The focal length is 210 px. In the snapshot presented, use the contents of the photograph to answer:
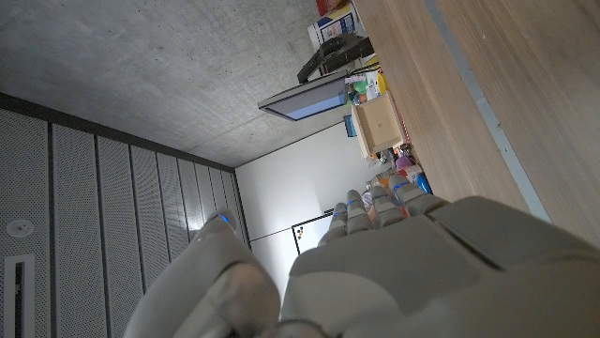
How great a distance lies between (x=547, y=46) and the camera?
5.88 inches

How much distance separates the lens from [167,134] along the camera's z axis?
1678 millimetres

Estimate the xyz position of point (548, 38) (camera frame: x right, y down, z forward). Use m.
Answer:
(0.175, -0.092, 0.147)

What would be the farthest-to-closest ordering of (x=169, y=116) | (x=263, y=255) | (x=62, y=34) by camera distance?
(x=263, y=255) → (x=169, y=116) → (x=62, y=34)

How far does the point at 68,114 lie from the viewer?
4.013ft

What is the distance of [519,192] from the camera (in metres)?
0.218

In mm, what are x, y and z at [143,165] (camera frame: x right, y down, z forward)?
(-1184, -95, 1567)

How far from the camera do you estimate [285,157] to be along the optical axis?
8.422 feet

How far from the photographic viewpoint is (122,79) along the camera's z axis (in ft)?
3.685

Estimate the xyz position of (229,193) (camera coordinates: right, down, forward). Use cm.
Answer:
(-84.6, 15.5, 244.8)

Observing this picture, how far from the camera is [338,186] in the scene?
233.8 cm

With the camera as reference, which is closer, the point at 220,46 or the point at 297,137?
the point at 220,46

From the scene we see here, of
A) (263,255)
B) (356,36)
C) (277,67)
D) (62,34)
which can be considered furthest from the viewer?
(263,255)

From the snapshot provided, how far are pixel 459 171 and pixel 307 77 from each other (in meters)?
0.863

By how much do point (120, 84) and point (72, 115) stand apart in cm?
39.9

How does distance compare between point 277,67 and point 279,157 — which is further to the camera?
point 279,157

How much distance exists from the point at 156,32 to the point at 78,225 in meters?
1.004

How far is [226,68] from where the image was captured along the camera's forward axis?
1.249m

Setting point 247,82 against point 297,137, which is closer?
point 247,82

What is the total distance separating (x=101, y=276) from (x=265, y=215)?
152.7 centimetres

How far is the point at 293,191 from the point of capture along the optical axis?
2.468m

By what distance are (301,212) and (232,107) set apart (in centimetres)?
128.8

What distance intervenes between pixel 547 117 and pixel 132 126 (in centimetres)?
193.0
